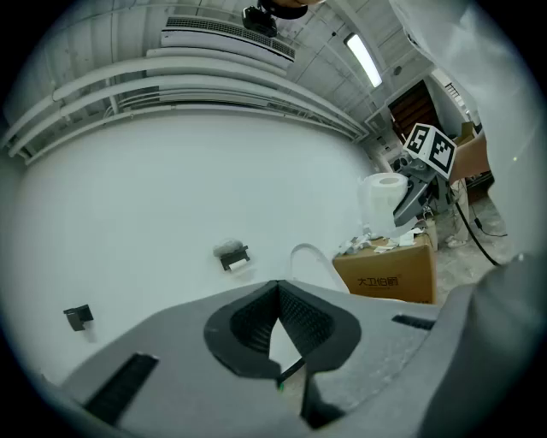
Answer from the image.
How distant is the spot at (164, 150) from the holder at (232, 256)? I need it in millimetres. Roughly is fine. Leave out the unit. 923
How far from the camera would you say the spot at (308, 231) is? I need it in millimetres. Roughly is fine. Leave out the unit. 1128
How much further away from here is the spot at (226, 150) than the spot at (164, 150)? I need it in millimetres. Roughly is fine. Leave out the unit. 270
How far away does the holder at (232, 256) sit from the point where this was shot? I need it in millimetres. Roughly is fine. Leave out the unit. 739
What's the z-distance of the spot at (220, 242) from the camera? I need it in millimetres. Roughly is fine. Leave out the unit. 756
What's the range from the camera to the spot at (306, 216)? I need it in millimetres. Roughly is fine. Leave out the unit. 1175
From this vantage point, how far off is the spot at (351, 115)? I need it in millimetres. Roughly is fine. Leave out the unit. 2269
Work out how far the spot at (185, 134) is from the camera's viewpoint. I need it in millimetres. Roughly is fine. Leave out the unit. 830
